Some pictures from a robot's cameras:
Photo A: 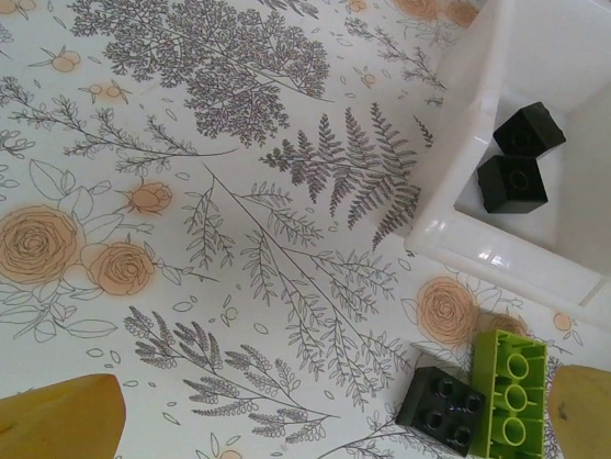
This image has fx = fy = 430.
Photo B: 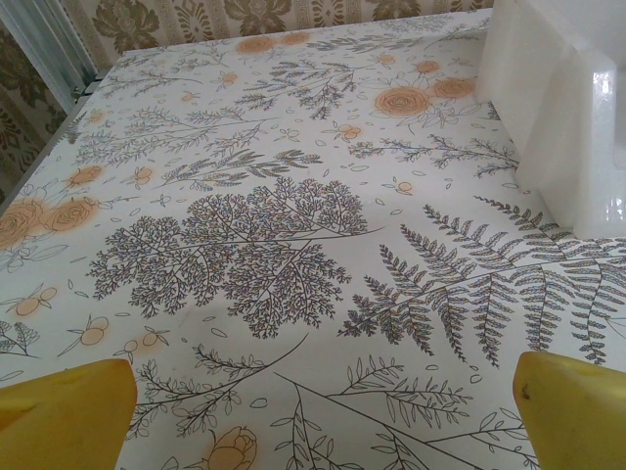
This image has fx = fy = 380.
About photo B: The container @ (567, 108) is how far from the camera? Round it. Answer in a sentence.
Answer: The camera is 6 inches from the container @ (567, 108).
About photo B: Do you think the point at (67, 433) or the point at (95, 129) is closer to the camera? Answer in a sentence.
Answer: The point at (67, 433) is closer to the camera.
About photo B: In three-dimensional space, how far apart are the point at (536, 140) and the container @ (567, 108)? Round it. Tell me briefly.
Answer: Approximately 1 inch.
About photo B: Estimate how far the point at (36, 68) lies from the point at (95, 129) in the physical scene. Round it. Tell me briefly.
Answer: Roughly 6 inches.
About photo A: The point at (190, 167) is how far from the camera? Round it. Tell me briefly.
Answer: 9 inches or so.
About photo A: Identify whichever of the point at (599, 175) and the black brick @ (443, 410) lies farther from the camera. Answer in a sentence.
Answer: The farther one is the point at (599, 175).
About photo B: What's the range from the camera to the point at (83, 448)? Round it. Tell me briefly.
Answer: About 3 inches.
